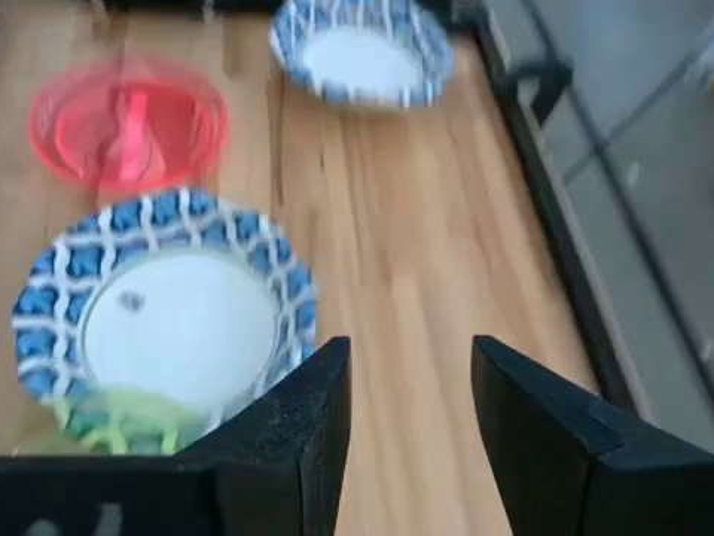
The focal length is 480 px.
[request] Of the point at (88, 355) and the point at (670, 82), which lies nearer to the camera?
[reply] point at (88, 355)
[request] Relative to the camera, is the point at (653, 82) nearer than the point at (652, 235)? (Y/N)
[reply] N
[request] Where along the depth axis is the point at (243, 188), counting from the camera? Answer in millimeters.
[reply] 416
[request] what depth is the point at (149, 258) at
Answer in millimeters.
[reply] 359
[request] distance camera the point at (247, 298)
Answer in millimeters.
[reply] 360
